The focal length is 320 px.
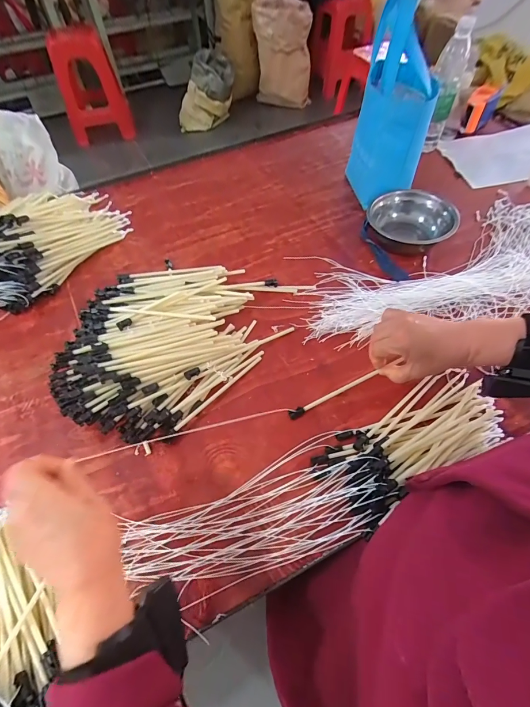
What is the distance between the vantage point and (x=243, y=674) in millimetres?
707

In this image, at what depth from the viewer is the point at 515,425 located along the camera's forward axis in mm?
445

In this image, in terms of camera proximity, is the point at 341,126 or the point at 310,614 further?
the point at 341,126

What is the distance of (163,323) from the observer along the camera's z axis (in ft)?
1.707

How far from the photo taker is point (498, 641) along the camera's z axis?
0.351ft

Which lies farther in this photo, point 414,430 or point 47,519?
point 414,430

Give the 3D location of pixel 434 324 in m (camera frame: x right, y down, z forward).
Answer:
(0.213, -0.030, 0.420)

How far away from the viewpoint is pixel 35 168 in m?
1.412

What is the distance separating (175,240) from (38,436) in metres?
0.458

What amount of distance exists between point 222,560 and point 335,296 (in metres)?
0.458

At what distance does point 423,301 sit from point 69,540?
1.918 ft

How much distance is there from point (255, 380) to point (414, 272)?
0.370 metres

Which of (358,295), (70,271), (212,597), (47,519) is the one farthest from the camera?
(70,271)

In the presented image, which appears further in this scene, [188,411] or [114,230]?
[114,230]

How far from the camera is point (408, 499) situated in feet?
0.967

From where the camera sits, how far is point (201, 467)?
418 millimetres

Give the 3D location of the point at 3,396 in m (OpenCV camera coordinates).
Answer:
(-0.410, 0.073, 0.499)

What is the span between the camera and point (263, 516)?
1.236 feet

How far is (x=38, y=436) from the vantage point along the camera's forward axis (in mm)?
452

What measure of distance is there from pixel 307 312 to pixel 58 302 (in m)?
0.455

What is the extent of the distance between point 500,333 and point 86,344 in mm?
556

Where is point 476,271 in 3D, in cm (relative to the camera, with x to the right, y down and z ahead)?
(37.9, -13.6, 61.4)

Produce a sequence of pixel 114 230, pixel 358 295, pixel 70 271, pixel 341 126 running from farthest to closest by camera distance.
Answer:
1. pixel 341 126
2. pixel 114 230
3. pixel 70 271
4. pixel 358 295
